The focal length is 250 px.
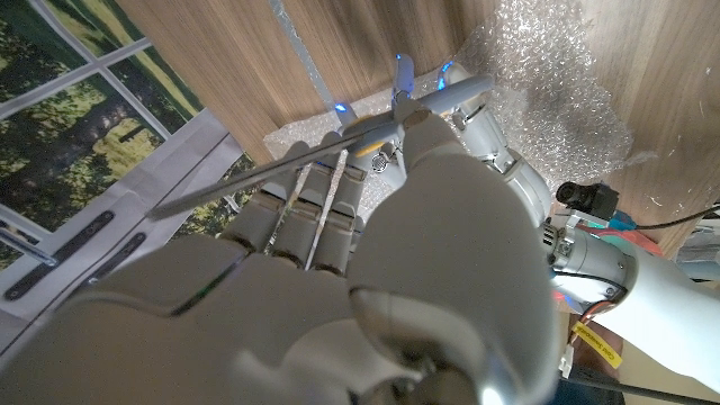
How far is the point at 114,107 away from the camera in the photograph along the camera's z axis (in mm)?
371

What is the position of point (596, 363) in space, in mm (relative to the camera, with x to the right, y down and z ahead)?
(887, 541, 956)

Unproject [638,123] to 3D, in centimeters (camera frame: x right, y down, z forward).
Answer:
(30.3, -9.0, 27.7)

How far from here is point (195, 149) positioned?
0.46 m

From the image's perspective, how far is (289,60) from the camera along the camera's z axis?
355 millimetres

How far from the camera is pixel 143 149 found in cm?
39.9

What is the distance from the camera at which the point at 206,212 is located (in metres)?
0.47

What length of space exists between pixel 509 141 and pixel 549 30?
118mm

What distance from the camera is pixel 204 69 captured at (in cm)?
41.5

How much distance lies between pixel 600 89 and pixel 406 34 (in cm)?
21.3

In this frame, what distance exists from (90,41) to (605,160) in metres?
0.71

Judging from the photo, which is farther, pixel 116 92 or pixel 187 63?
pixel 187 63

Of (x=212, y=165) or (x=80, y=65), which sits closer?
(x=80, y=65)

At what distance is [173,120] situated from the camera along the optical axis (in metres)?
0.44

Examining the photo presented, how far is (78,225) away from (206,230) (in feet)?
0.53

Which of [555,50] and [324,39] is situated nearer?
[555,50]

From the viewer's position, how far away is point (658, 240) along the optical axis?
1.256ft
